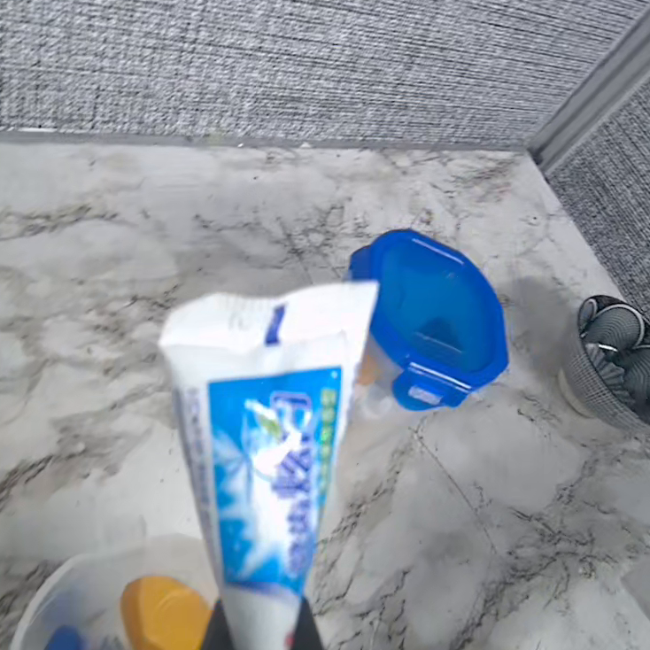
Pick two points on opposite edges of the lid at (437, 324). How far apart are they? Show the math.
Actual size: about 8.2 cm
Opposite edges: (400, 229), (465, 395)
Size in pixels = sqrt((465 - 400)^2 + (395 - 229)^2) = 178 px
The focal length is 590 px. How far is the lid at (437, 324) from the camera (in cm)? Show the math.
Distance from the camera = focal length * actual size / size in pixels = 590 * 8.2 / 178 = 27.2 cm
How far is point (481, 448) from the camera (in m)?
0.442
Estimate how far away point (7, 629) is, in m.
0.274
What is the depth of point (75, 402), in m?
0.339
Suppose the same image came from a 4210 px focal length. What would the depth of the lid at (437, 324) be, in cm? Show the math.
Distance from the camera = focal length * actual size / size in pixels = 4210 * 8.2 / 178 = 193.9 cm
